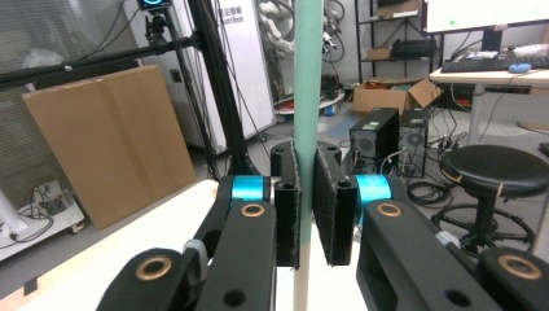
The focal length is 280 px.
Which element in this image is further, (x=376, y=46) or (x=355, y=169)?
(x=376, y=46)

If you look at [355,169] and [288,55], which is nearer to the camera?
[355,169]

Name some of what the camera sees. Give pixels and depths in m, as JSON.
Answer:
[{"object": "teal handle", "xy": [308, 78], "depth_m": 0.088}]

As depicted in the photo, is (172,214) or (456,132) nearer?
(172,214)

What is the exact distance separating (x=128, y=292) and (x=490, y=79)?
1493mm

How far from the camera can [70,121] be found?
5.162 ft

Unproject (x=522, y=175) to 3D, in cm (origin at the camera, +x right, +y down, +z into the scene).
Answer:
(77.2, 6.5, 87.0)

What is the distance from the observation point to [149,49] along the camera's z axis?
3.894 ft

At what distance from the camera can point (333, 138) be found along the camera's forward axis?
2.452 m

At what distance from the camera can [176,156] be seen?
2.049 metres

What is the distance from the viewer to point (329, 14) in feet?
9.705

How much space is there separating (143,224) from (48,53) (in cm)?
210.6

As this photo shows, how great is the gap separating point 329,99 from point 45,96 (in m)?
2.390

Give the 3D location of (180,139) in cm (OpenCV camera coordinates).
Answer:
(-68.6, -11.4, 205.1)

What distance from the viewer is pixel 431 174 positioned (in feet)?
5.586

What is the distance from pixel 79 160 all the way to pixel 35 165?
27.20 inches

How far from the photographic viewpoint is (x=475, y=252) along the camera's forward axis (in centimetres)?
109.4

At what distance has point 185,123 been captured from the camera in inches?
96.34
